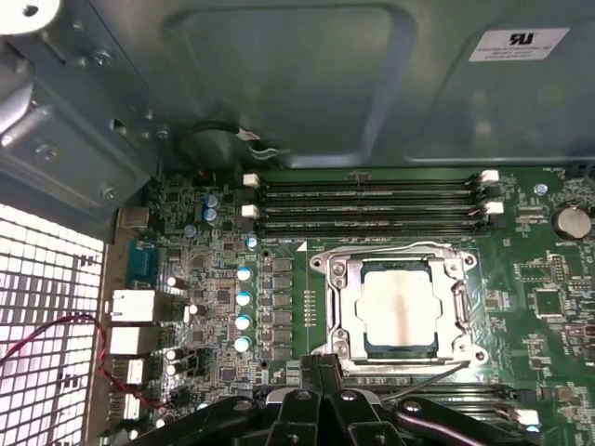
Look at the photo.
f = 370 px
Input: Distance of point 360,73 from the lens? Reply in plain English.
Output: The camera's distance to point 360,73 comes out to 15.9 centimetres.
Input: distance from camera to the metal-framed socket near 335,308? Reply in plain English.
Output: The metal-framed socket near 335,308 has a depth from the camera of 22.1 centimetres.
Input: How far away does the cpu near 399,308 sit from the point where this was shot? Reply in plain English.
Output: From the lens, the cpu near 399,308 is about 21.6 centimetres away.
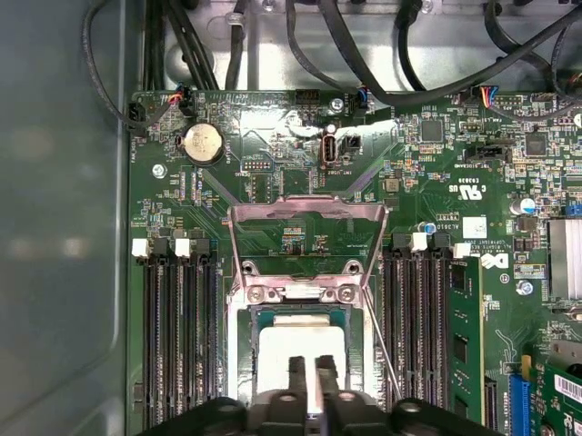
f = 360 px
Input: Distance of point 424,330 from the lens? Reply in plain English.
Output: The camera's distance to point 424,330 comes out to 18.9 centimetres.
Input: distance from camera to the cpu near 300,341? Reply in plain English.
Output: The cpu near 300,341 has a depth from the camera of 18.2 centimetres.
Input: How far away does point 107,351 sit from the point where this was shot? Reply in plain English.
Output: From the lens, point 107,351 is about 17.2 centimetres away.
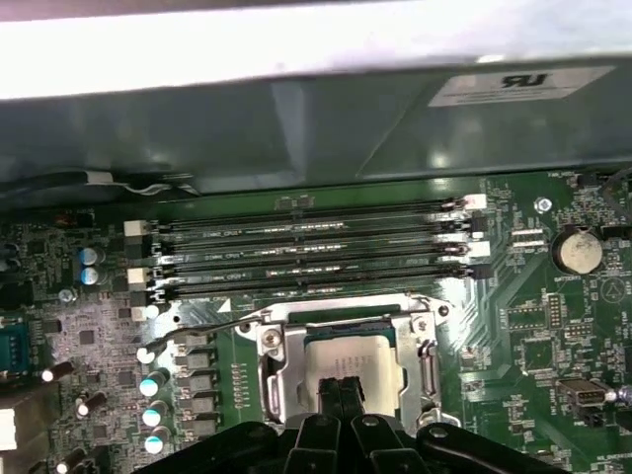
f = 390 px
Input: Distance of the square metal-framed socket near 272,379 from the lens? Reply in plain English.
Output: The camera's distance to the square metal-framed socket near 272,379 comes out to 18.0 centimetres.
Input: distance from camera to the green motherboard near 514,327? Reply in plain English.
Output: The green motherboard near 514,327 has a depth from the camera of 18.9 centimetres.
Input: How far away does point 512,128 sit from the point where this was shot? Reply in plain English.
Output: From the lens, point 512,128 is about 11.0 centimetres away.
